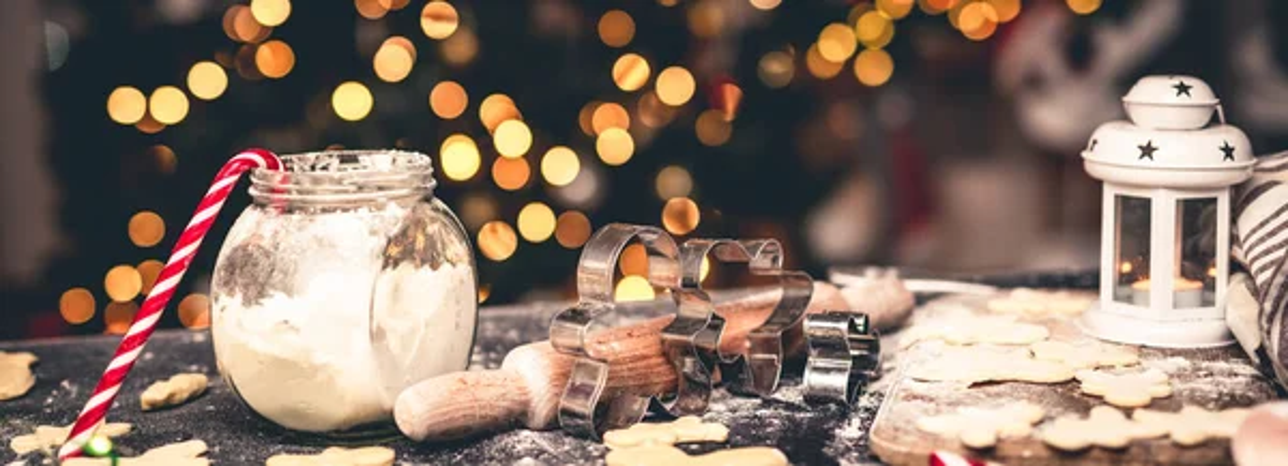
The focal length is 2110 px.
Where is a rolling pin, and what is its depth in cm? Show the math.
Location: (552, 368)
Endpoints: (398, 424), (840, 295)
Size in the image = sqrt((840 - 398)**2 + (424 - 295)**2) = 460 px
Physical size ~ 24.2 cm
Distance = focal length * physical size / size in the image = 2110 * 24.2 / 460 = 111.0 cm
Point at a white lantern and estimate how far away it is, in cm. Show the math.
Location: (1166, 215)
Endpoints: (1160, 346), (1175, 76)
Size in the image = sqrt((1175 - 1160)**2 + (346 - 76)**2) = 270 px
Physical size ~ 15.2 cm
Distance = focal length * physical size / size in the image = 2110 * 15.2 / 270 = 118.8 cm
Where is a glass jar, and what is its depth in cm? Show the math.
Location: (342, 290)
Endpoints: (284, 426), (402, 153)
Size in the image = sqrt((402 - 284)**2 + (426 - 153)**2) = 297 px
Physical size ~ 15.3 cm
Distance = focal length * physical size / size in the image = 2110 * 15.3 / 297 = 108.7 cm
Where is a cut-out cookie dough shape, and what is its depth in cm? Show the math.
Location: (988, 366)
Endpoints: (911, 366), (1072, 370)
Size in the image = sqrt((1072 - 911)**2 + (370 - 366)**2) = 161 px
Physical size ~ 8.7 cm
Distance = focal length * physical size / size in the image = 2110 * 8.7 / 161 = 114.0 cm
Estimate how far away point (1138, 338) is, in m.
1.192
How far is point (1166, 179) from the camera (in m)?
1.159
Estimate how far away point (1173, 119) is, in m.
1.164
